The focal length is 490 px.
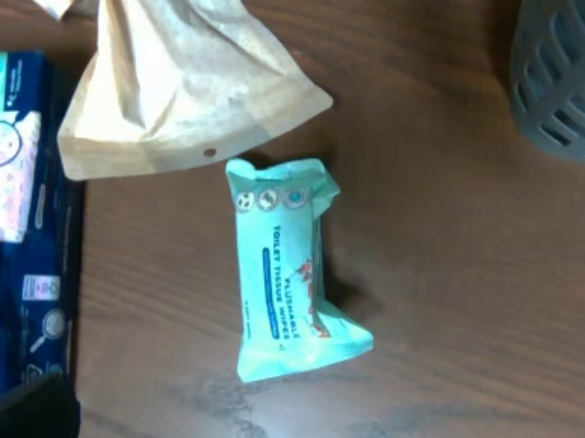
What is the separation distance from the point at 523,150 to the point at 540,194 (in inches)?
1.15

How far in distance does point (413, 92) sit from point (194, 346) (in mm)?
213

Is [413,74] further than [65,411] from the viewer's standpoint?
Yes

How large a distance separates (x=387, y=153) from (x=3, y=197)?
22.4 cm

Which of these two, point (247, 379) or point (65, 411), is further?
point (247, 379)

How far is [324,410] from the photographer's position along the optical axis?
295 millimetres

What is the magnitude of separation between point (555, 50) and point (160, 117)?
20.8cm

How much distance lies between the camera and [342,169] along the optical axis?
31.3 cm

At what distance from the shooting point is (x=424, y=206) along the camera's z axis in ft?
0.998

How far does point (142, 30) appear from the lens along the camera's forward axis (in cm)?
28.8

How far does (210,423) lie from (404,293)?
0.143 m

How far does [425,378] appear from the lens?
0.291 metres

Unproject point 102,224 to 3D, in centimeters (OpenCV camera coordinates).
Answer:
(-12.4, 0.4, 32.4)

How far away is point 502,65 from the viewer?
1.023ft

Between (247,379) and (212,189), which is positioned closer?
(247,379)

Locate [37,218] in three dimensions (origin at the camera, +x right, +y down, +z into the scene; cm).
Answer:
(-14.5, 0.0, 28.2)

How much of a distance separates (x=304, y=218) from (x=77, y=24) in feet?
0.726

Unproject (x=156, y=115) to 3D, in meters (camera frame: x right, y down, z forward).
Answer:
(-0.080, -0.061, 0.291)

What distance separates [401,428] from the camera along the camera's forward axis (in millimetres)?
288

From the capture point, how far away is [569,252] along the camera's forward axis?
291 millimetres

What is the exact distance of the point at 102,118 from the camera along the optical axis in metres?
0.280

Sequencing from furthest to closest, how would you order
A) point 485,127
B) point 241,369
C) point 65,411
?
point 485,127
point 241,369
point 65,411

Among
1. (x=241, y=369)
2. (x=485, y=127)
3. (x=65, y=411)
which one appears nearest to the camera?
(x=65, y=411)
